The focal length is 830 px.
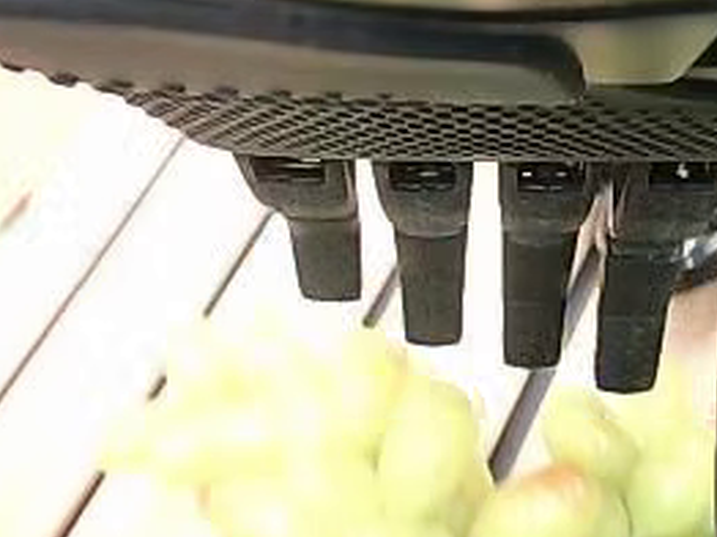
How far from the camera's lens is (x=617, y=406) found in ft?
0.673

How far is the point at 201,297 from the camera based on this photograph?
333 millimetres

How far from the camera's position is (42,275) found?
0.376 metres

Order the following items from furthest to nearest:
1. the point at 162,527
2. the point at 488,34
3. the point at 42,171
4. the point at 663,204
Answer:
the point at 42,171
the point at 162,527
the point at 663,204
the point at 488,34

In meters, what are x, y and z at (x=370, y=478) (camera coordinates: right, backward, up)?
(0.003, -0.198, -0.051)

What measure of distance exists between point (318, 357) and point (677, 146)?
0.511 feet

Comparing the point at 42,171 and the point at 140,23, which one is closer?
the point at 140,23

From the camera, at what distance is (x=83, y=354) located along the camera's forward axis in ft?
1.121

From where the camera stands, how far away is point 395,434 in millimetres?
198

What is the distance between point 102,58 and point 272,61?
0.046 feet

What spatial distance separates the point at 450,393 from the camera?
0.667 feet

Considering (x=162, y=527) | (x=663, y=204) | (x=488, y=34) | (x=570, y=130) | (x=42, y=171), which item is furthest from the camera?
(x=42, y=171)

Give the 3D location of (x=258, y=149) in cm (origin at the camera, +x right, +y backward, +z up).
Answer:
(-1.1, -10.2, 1.3)

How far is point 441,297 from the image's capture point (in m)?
0.162

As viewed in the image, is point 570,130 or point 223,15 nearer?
point 223,15

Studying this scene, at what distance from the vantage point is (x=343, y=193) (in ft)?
0.444

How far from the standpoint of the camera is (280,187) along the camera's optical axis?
0.424ft

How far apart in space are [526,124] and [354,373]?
0.447ft

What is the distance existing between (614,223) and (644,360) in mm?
34

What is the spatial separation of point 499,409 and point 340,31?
7.93 inches

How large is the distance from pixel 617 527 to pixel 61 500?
0.208 m

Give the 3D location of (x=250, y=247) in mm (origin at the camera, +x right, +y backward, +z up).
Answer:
(-41, -338, 7)

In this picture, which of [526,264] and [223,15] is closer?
[223,15]
